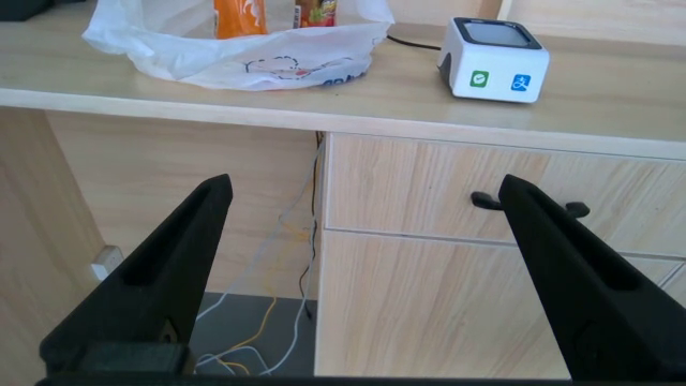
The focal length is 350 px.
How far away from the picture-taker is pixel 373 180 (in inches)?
15.61

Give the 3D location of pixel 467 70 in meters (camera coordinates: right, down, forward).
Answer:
(0.137, -0.143, 0.377)

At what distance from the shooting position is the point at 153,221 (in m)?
1.094

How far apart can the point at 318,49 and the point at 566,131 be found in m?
0.273

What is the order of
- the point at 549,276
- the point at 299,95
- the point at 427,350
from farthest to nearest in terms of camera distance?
1. the point at 427,350
2. the point at 299,95
3. the point at 549,276

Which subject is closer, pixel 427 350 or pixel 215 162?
pixel 427 350

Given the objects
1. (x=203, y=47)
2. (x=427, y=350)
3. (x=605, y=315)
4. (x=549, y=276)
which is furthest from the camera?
(x=427, y=350)

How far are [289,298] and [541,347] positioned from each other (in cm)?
83.1

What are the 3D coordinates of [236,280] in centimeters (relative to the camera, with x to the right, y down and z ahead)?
(-37.2, 27.8, 124.1)

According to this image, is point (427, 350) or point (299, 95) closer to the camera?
point (299, 95)

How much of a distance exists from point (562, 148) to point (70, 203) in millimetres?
1183

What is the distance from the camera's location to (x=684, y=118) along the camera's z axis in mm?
378

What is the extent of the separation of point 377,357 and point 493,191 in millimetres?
393

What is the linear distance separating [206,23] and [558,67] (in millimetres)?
483

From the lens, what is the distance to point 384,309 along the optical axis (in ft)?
1.801

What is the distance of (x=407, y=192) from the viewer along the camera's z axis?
404mm

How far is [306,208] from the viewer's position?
1004 mm

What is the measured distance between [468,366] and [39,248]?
3.546 ft

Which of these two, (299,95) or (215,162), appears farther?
(215,162)

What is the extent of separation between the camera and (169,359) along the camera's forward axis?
65 mm

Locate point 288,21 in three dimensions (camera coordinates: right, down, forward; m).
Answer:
(-0.073, -0.250, 0.484)

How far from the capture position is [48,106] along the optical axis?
14.57 inches

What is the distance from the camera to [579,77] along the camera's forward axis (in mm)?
449
